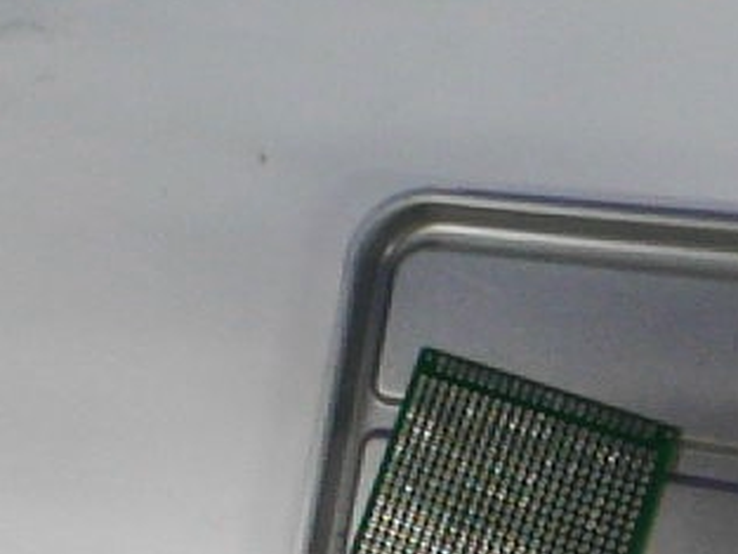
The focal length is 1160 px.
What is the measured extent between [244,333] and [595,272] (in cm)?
8.5

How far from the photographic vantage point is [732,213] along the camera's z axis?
0.24 m

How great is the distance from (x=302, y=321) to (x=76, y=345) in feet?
0.19

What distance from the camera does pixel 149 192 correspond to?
0.972 feet

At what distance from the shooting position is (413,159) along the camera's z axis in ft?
0.91

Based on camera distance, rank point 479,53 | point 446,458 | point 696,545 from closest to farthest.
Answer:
point 696,545 < point 446,458 < point 479,53

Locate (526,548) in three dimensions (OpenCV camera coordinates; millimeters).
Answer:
(34, 58, 244)

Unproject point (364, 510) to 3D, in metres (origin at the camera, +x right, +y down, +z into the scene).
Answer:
(-0.001, 0.052, 0.258)

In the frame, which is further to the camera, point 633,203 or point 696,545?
point 633,203

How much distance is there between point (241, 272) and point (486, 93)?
7.3cm

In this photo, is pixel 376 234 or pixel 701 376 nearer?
pixel 701 376

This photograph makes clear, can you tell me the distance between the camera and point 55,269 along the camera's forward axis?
0.30 m

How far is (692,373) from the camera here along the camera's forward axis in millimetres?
243

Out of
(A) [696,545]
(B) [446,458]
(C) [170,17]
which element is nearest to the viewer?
(A) [696,545]

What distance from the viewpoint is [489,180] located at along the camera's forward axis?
27.0 cm

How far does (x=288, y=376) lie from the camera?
0.27 metres

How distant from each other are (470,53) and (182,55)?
7.5 centimetres

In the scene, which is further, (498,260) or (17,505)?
(17,505)

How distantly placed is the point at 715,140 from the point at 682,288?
35 millimetres

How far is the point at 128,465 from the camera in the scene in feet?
0.92

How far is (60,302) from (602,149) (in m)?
0.14

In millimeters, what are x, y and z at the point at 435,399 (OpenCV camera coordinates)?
(15, 27, 258)

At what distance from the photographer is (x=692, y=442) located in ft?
0.79
